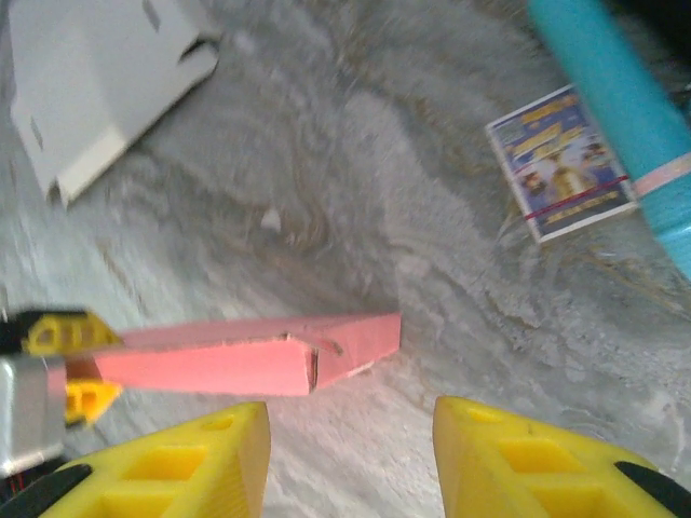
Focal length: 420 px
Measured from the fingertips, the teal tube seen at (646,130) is 23.5 centimeters away.
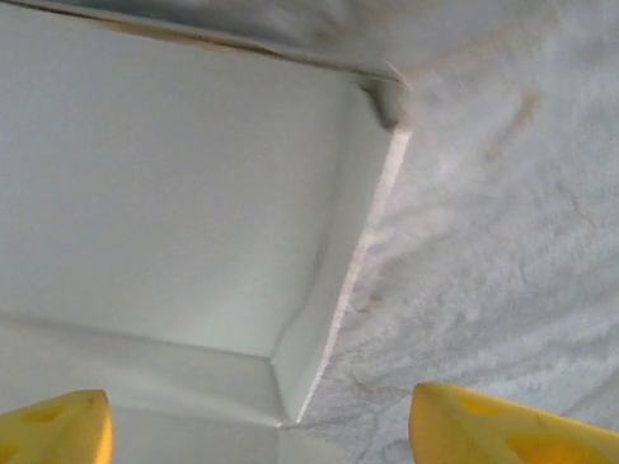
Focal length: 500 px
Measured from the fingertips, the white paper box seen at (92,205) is 10.5 centimeters away.
